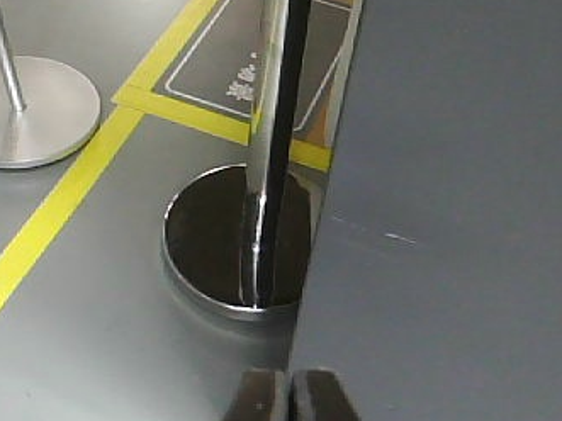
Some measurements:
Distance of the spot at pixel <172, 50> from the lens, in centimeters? It's roughly 171.7cm from the lens.
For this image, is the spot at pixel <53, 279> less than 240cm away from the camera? Yep.
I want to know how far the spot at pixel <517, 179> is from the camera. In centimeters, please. The depth is 58.2cm.
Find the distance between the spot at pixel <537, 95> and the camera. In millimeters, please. About 531mm from the camera.
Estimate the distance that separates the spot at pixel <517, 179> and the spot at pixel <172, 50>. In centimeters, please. 123.7cm
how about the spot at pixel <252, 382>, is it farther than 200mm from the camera Nope.
